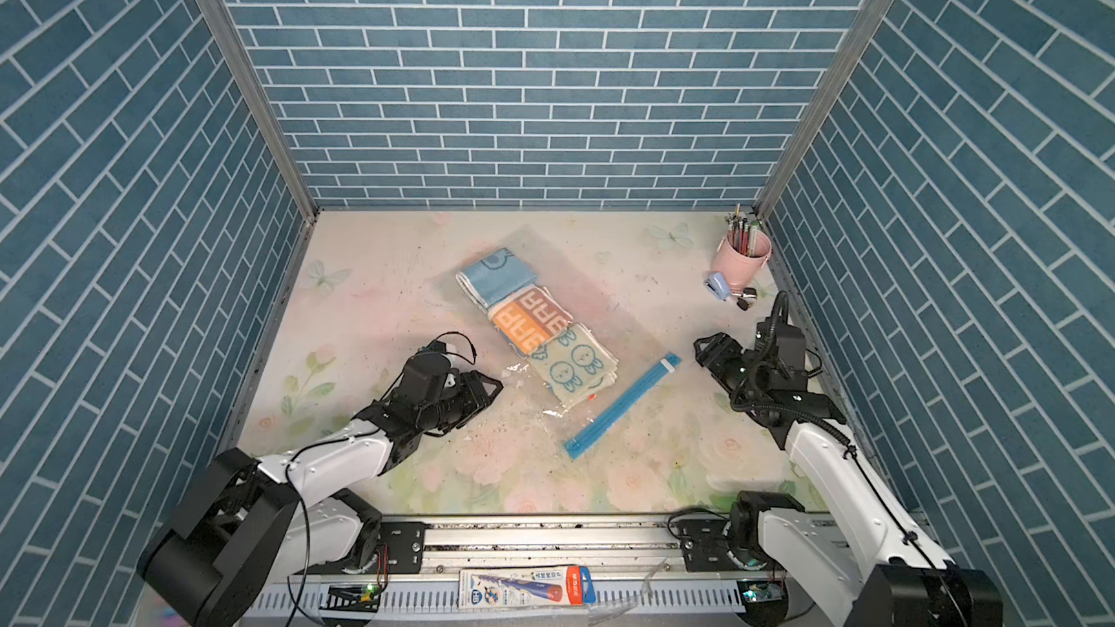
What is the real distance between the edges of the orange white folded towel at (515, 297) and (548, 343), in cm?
12.2
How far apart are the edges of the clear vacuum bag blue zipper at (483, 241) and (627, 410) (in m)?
0.503
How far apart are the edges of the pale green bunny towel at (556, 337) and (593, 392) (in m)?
0.128
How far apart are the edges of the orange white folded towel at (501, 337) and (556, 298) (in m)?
0.146
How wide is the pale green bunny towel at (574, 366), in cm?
14.2
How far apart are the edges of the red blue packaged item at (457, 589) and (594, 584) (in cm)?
20.6
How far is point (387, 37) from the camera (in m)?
0.921
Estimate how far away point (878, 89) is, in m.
0.879
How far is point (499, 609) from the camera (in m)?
0.704
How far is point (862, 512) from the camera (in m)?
0.468
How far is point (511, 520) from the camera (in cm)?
78.6
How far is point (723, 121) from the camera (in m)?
1.073
